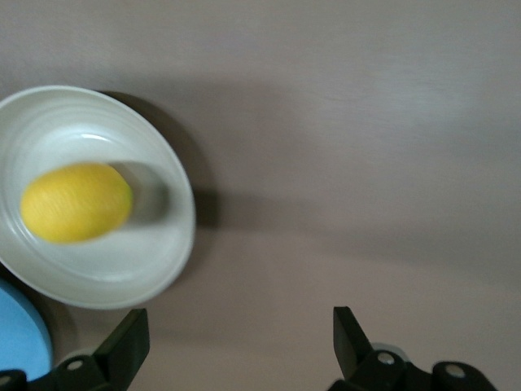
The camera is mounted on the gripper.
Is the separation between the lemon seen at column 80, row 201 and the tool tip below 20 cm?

yes

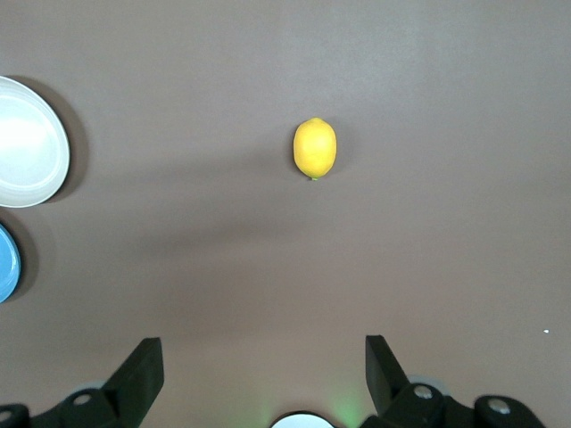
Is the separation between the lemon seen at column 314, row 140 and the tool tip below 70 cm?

yes

